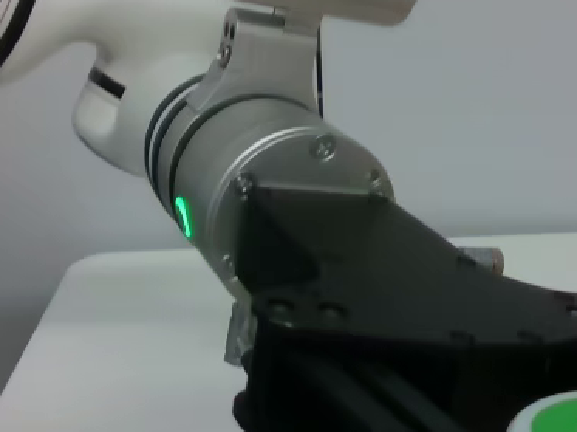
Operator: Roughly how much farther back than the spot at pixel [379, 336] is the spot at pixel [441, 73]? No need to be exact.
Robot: about 52 cm
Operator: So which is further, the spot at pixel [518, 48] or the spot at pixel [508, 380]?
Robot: the spot at pixel [518, 48]
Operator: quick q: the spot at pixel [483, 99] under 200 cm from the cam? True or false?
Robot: true
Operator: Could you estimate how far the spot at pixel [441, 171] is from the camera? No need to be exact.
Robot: about 74 cm
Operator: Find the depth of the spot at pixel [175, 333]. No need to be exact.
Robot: about 63 cm
